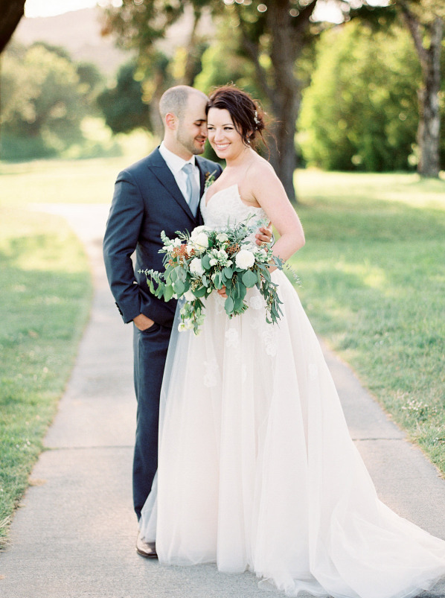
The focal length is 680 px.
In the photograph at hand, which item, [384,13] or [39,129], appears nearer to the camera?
[384,13]

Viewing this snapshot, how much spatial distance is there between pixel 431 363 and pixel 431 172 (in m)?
27.8

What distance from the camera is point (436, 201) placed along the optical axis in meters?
21.1

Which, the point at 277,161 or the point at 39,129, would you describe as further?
the point at 39,129

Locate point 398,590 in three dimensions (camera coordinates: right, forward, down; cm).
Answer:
(80, 306, 132)

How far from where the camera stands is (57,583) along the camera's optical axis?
3296 mm

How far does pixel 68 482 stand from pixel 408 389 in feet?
9.46

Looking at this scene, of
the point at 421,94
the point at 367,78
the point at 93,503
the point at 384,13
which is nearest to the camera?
the point at 93,503

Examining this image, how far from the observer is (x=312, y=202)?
862 inches

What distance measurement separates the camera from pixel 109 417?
5.58m

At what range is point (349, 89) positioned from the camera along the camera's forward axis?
4377 centimetres

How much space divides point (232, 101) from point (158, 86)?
114 ft

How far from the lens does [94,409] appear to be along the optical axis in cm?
577

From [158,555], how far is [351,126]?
144 feet

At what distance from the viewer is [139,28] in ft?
69.3

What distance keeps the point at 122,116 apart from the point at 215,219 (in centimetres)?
6015

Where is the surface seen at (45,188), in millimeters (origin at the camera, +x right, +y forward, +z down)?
(-8200, 31411, -5087)

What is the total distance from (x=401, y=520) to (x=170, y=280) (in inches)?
68.3

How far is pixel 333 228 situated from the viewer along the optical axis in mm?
15785

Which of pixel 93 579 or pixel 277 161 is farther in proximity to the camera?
pixel 277 161

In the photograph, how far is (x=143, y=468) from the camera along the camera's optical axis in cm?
376

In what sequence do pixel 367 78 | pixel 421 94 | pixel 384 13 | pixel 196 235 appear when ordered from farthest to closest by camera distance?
pixel 367 78 → pixel 421 94 → pixel 384 13 → pixel 196 235

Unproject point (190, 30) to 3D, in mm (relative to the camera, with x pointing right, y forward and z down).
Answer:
(-1324, 28512, -11222)
